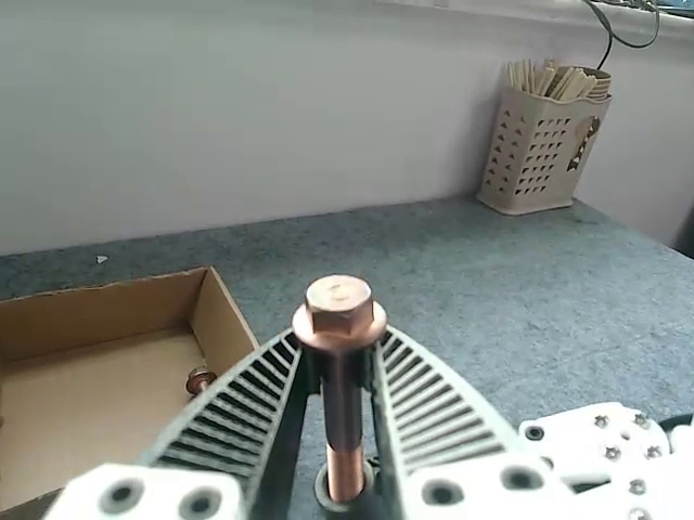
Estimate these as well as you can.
Can you tell how far the slotted basket near x=548, y=134 is from the camera? No need to be exact.
61cm.

Camera distance of the upright copper bolt near x=344, y=434? No need to be exact.
13cm.

Tell me the distance from the camera to the point at x=153, y=198. No need to be exact.
48cm.

Out of the point at x=526, y=29 and the point at x=344, y=263, which one is the farther away?
The point at x=526, y=29.

I'm trying to tell which is farther from the camera, the point at x=621, y=490 or the point at x=311, y=260.
The point at x=311, y=260.

Estimate the distance between the camera and the point at x=439, y=115. No need to be exact.
61cm.

For the log: distance between the slotted basket near x=548, y=134 and the point at x=344, y=263? No need to be exact.
32cm.

